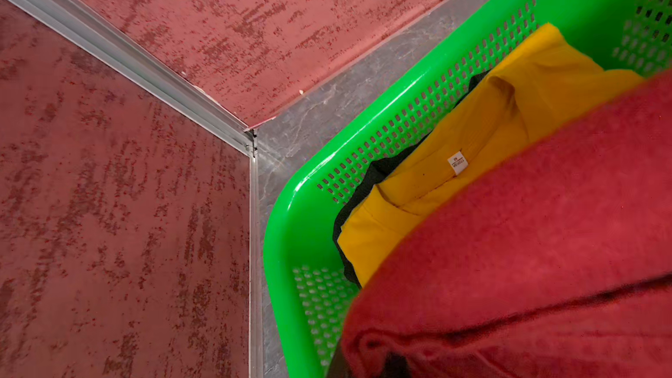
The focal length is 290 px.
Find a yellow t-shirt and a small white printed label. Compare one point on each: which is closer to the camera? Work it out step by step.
Yellow t-shirt: at (548, 83), depth ≈ 25.0 cm
Small white printed label: at (459, 163), depth ≈ 27.7 cm
Compare the depths: 25.0 < 27.7
Answer: yellow t-shirt
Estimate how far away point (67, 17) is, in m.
0.34
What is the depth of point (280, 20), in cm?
42.5
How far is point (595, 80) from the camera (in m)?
0.24
